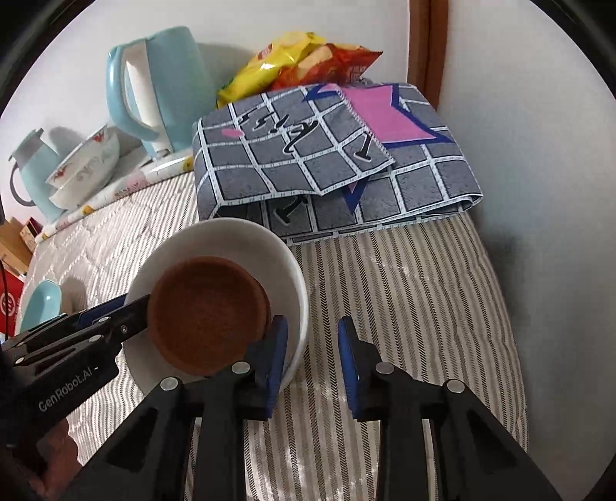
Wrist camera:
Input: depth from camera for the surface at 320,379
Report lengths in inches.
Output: 5.7 in
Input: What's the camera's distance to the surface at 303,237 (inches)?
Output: 7.8 in
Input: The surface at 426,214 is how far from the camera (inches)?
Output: 7.7 in
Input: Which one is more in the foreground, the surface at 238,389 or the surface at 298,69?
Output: The surface at 238,389
